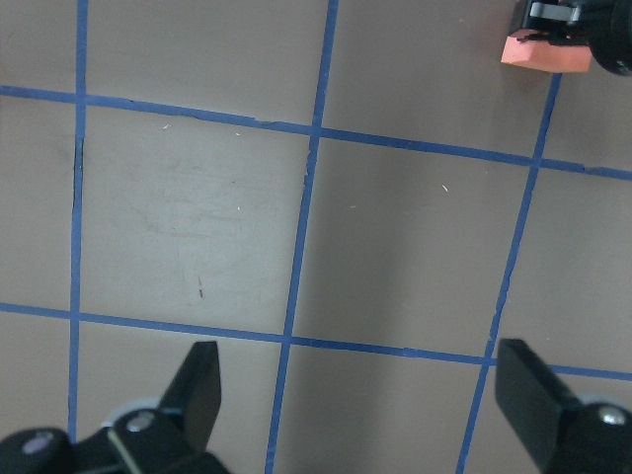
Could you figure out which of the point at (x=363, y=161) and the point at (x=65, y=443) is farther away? The point at (x=363, y=161).
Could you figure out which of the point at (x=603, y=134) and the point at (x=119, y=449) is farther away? The point at (x=603, y=134).
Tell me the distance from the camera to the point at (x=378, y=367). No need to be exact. 22 in.
